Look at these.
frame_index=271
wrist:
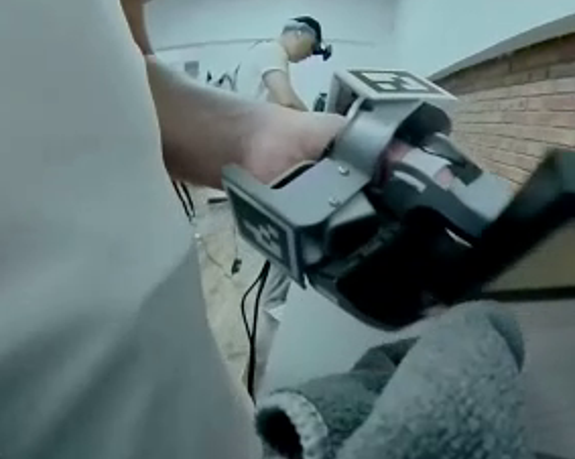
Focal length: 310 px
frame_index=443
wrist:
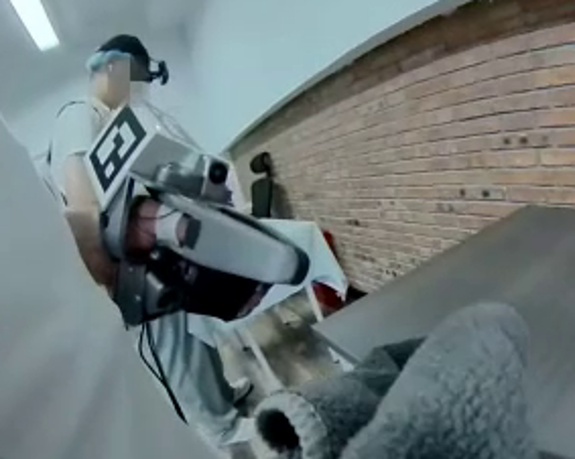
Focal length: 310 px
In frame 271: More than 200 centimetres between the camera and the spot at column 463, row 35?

No

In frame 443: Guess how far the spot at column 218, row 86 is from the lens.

The camera is separated from the spot at column 218, row 86 by 312 centimetres.

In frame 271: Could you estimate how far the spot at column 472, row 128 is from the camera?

The spot at column 472, row 128 appears at a camera distance of 151 centimetres.

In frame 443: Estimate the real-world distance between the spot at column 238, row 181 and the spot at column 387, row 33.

The distance of the spot at column 238, row 181 from the spot at column 387, row 33 is about 301 centimetres.

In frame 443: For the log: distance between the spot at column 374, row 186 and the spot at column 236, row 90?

As the crow flies, the spot at column 374, row 186 to the spot at column 236, row 90 is 166 centimetres.

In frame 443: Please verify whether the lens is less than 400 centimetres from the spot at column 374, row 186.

Yes

